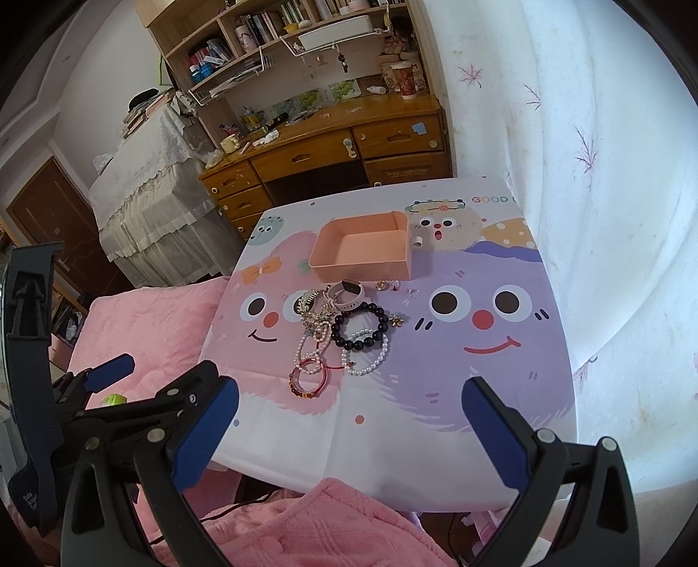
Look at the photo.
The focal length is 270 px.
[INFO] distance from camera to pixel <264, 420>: 0.380 metres.
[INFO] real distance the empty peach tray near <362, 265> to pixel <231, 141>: 1.185 metres.
